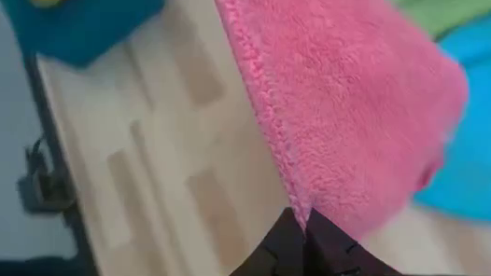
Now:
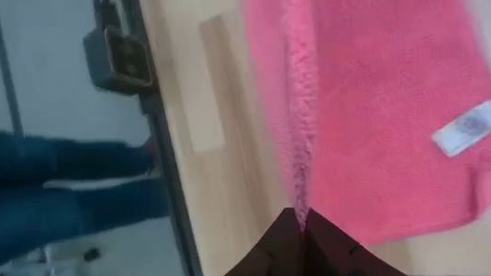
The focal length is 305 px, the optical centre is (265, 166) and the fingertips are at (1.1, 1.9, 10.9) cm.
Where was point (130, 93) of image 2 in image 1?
[55, 212]
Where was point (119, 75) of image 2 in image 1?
[46, 201]
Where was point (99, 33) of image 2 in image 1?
[29, 175]
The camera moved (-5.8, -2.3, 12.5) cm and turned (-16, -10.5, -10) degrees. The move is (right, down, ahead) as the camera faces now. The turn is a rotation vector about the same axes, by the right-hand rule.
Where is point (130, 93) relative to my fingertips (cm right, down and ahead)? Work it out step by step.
Match in image 1: (55, 212)
Lens distortion: small
Without the rotation = (55, 212) rotated by (16, 10.5, 10) degrees = (130, 97)
Disparity in y = 97 - 93 = 4 px, too small to triangulate
Depth by eye: about 26.8 cm
Right of the camera: about -12.0 cm
Down from the camera: about -6.5 cm
From the fingertips = (right, down, depth) - fingertips = (-12.0, -6.5, 26.8) - (1.1, 1.9, 10.9) = (-13.1, -8.4, 15.9) cm
Is that point where the fingertips would close? no
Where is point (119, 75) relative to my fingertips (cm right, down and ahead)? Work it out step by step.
Match in image 1: (46, 201)
Lens distortion: small, but the point shifts too little to triangulate reliably
Depth by eye: about 24.6 cm
Right of the camera: about -11.9 cm
Down from the camera: about -7.5 cm
From the fingertips = (right, down, depth) - fingertips = (-11.9, -7.5, 24.6) - (1.1, 1.9, 10.9) = (-13.0, -9.4, 13.7) cm
Is that point where the fingertips would close? no
